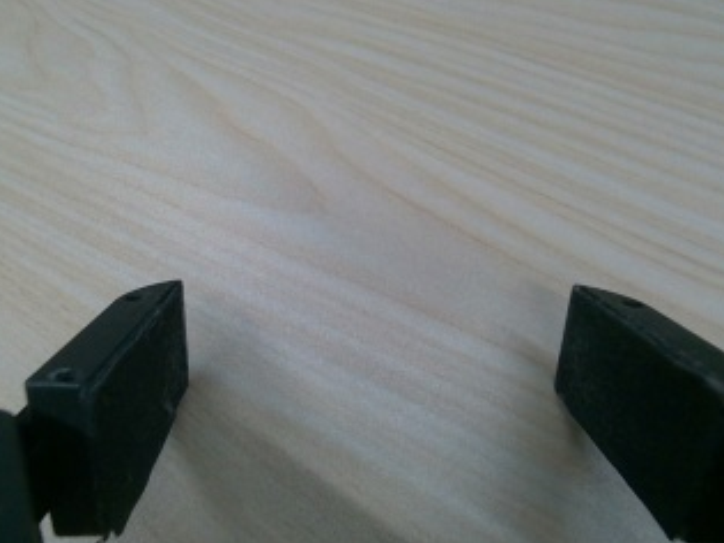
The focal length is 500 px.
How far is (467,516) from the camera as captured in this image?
9.4cm

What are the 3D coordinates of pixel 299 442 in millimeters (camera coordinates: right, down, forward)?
(-12, 34, 97)

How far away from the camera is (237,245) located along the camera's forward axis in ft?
0.389

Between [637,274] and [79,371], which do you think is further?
[637,274]

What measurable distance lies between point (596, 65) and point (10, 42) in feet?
0.600

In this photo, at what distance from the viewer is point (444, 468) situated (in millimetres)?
98

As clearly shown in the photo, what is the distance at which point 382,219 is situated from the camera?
125 millimetres

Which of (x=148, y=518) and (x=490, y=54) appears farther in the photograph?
(x=490, y=54)

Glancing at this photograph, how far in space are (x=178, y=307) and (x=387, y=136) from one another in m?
0.081

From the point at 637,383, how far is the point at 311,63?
0.124m

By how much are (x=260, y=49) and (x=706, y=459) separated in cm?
14.8

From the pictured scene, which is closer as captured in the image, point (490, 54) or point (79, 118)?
point (79, 118)

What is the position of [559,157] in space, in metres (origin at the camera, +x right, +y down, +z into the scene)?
(0.053, -0.031, 0.139)

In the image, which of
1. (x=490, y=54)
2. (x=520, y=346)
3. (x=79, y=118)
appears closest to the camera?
(x=520, y=346)

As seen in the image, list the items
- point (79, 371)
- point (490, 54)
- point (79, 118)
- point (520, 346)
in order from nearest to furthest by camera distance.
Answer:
point (79, 371)
point (520, 346)
point (79, 118)
point (490, 54)

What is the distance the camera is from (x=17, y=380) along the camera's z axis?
9.8 cm

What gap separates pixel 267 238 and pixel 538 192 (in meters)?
0.071

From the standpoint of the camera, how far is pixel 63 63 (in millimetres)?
145

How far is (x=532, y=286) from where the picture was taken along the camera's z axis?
0.119 meters

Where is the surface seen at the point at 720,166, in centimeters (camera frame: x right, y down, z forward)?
(9.6, -2.8, 14.1)

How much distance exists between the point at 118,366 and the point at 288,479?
0.046 m

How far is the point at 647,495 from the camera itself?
0.238 ft

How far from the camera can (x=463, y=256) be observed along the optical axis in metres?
0.122
